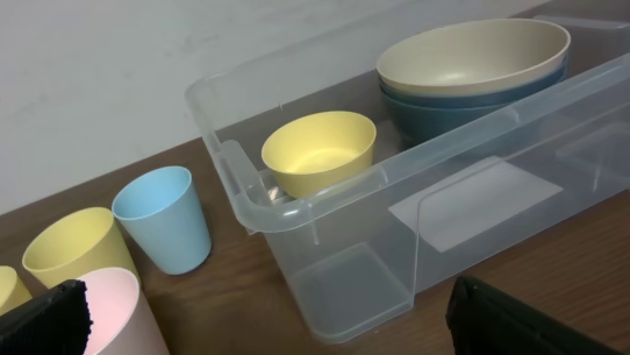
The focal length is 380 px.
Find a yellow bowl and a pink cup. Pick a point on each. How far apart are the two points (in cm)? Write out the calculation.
Yellow bowl: at (316, 151), depth ≈ 44.7 cm
Pink cup: at (127, 348), depth ≈ 21.9 cm
Gap across the image ≈ 18.9 cm
Depth gap = 44.7 - 21.9 = 22.8 cm
Total distance = sqrt(gap across the image^2 + depth gap^2) = sqrt(18.9^2 + 22.8^2) = 29.6 cm
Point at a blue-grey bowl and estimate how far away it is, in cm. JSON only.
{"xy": [416, 98], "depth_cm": 34.4}
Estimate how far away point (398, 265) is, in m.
0.236
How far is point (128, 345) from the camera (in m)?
0.219
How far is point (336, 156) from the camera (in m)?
0.440
